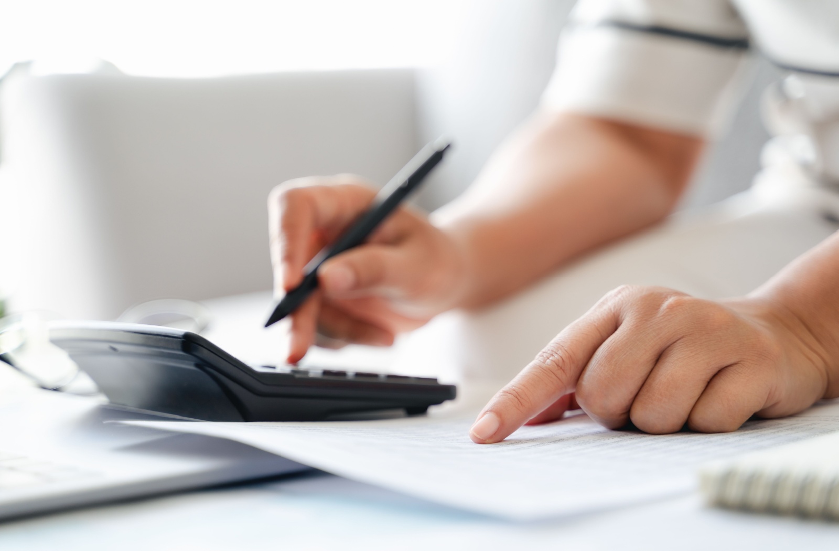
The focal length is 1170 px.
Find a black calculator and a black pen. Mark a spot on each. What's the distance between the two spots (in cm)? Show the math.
Black calculator: at (227, 379), depth ≈ 43.8 cm
Black pen: at (364, 222), depth ≈ 60.4 cm
Gap across the image ≈ 7.9 cm
Depth gap = 60.4 - 43.8 = 16.6 cm
Total distance = sqrt(gap across the image^2 + depth gap^2) = sqrt(7.9^2 + 16.6^2) = 18.4 cm
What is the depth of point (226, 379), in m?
0.438
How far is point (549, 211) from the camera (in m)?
0.683
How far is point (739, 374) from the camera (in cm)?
42.6
